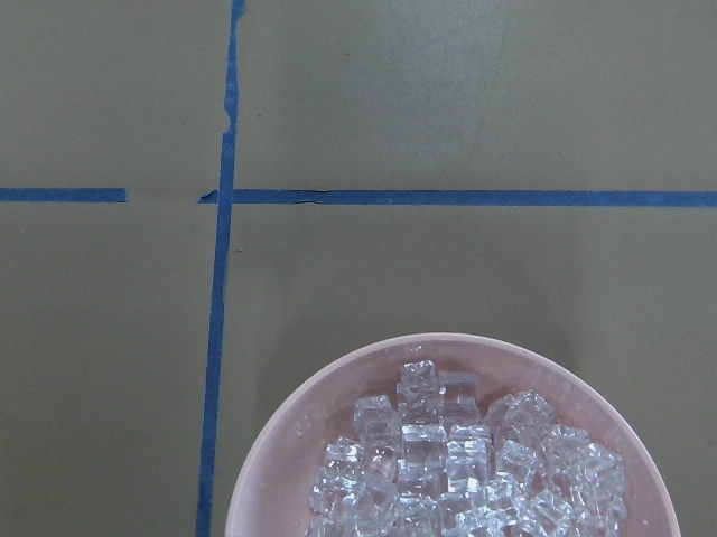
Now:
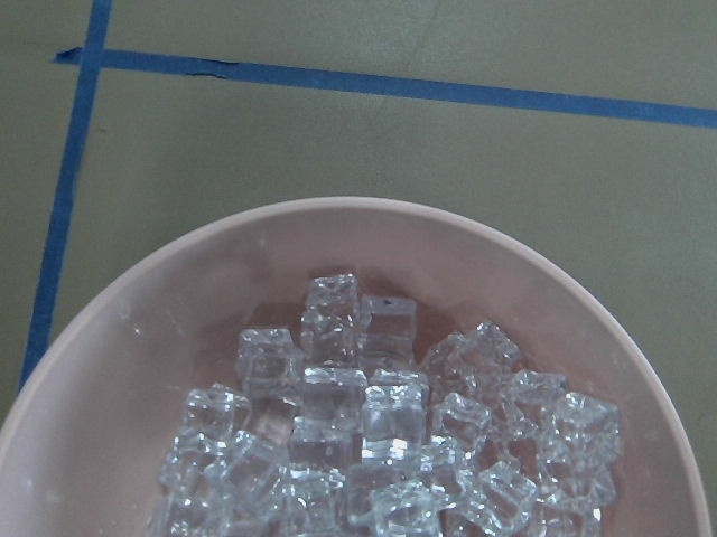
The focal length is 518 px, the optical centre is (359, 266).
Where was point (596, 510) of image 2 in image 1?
[614, 523]
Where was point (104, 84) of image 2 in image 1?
[236, 216]
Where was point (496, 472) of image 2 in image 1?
[543, 498]
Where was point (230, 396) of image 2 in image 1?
[353, 449]
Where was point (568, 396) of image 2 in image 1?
[590, 446]
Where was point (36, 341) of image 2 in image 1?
[209, 407]
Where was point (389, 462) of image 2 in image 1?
[466, 495]
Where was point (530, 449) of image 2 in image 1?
[566, 481]
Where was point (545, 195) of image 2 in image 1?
[574, 274]
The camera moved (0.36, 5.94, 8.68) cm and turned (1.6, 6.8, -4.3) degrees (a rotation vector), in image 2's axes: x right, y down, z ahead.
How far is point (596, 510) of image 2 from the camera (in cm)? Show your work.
In image 1: (614, 523)
Lens distortion: small
With the camera's turn undone = (614, 523) rotated by (-1.6, -6.8, 4.3) degrees = (525, 544)
Disparity in x = 525 - 596 = -71 px
Pixels from centre = 525 - 359 = 166 px
Depth = (focal length × move right - pixels from centre × move ahead) / disparity = (518 × 0.36 - 166 × 8.68) / (-71) = (186.48 - 1440.88) / (-71) = -1254.4 / (-71) = 17.7 cm
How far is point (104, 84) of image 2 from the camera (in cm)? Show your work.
In image 1: (236, 216)
Lens distortion: small
With the camera's turn undone = (236, 216) rotated by (-1.6, -6.8, 4.3) degrees = (173, 217)
Disparity in y = 217 - 84 = 133 px
Pixels from centre = 217 - 266 = -49 px
Depth = (focal length × move down - pixels from centre × move ahead) / disparity = (518 × 5.94 - (-49) × 8.68) / 133 = (3076.92 - (-425.32)) / 133 = 3502.24 / 133 = 26.3 cm
